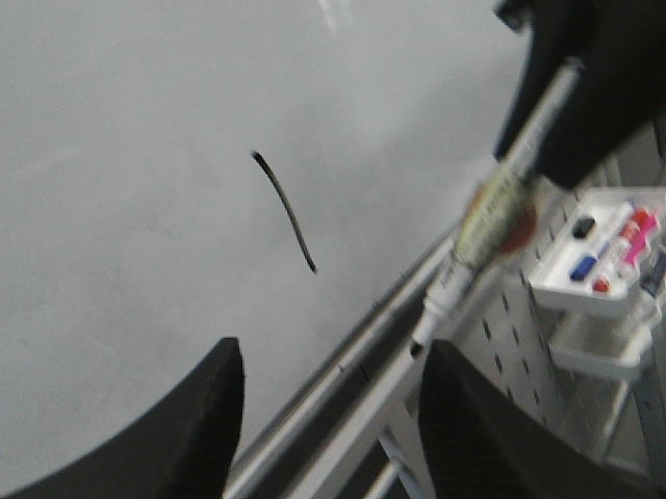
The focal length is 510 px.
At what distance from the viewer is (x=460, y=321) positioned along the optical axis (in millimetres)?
418

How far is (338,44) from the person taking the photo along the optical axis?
31.3cm

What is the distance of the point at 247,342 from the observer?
0.266m

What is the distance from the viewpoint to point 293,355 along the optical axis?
288mm

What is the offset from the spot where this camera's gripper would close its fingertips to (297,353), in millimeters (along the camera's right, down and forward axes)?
(-20, 38, 173)

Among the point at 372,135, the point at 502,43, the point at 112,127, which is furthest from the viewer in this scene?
the point at 502,43

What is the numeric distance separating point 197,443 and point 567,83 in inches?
6.78

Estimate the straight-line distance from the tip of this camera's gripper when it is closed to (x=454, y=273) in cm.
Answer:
9.2

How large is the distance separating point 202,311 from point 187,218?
0.045 meters

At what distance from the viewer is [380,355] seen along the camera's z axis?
34.3 cm

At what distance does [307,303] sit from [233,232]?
0.064m

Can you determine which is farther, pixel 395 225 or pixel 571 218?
pixel 571 218

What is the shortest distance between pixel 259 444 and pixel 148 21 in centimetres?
21.4

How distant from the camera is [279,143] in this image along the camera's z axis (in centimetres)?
28.1

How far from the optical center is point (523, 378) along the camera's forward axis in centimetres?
50.0

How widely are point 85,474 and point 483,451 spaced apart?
0.180 ft

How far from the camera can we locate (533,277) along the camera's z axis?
1.680 ft

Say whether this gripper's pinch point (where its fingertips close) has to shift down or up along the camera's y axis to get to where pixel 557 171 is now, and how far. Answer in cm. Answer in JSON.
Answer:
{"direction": "up", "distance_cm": 5.4}

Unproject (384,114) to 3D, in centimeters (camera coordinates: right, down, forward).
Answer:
(3.4, -7.6, 34.3)

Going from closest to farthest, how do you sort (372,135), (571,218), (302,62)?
1. (302,62)
2. (372,135)
3. (571,218)

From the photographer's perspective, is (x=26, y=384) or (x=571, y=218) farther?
(x=571, y=218)

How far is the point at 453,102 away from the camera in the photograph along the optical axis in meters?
0.401

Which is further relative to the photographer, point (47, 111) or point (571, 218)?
point (571, 218)

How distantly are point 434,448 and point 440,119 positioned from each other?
1.044ft

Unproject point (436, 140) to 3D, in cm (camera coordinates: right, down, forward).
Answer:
(7.7, -6.6, 38.5)

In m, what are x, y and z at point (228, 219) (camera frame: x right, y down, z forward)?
(-0.053, -0.005, 0.258)

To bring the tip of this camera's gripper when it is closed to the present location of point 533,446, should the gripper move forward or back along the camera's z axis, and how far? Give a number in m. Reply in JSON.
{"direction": "back", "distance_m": 0.042}
